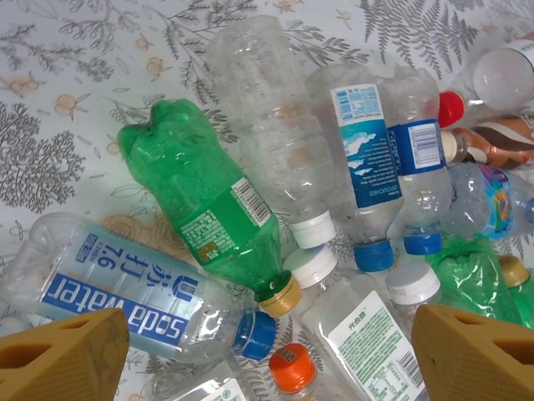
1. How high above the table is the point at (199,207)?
It's 5.7 centimeters up.
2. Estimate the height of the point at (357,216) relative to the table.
Its height is 4.7 centimeters.
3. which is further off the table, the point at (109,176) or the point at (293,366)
It's the point at (293,366).
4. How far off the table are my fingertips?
The tips are 16.7 centimeters up.
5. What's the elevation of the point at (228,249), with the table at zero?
Its height is 5.8 centimeters.
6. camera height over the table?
The camera is at 25.6 centimeters.
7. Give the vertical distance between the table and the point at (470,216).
Its height is 4.6 centimeters.
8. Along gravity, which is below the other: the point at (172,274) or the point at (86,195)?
It's the point at (86,195).
